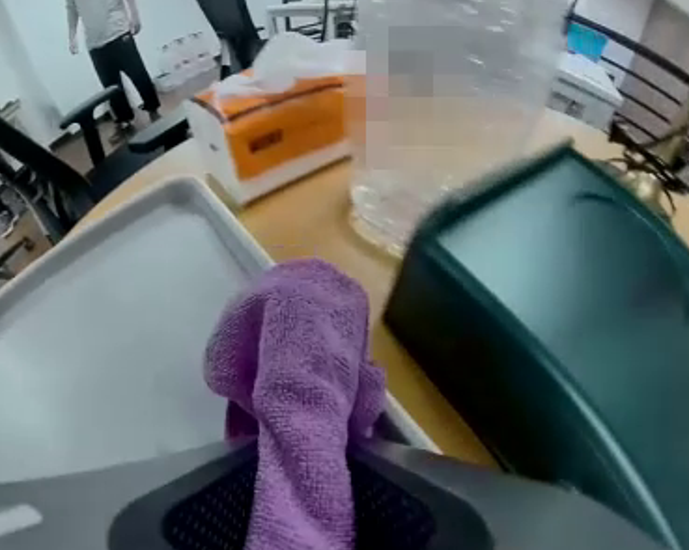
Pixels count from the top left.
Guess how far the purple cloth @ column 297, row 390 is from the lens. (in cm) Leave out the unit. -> 8.6
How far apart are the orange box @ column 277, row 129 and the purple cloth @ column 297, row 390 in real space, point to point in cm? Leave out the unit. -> 16.3
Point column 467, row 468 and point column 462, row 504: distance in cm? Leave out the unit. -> 1.9
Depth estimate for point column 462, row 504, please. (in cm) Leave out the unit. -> 5.3
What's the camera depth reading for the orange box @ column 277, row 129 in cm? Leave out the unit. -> 17.3
